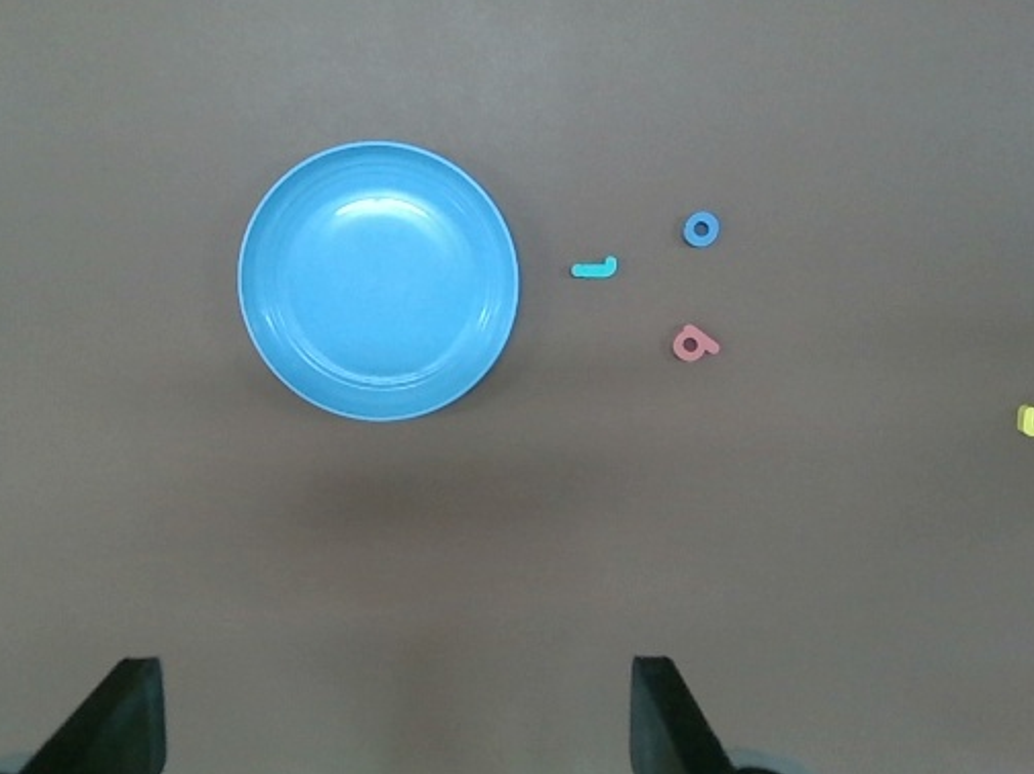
Operator: How wide does the blue plate near <381, 310> measure?
Robot: 19.8 cm
